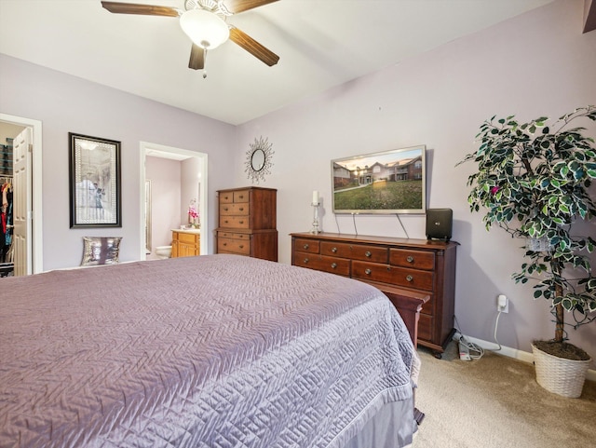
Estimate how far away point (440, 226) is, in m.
2.332
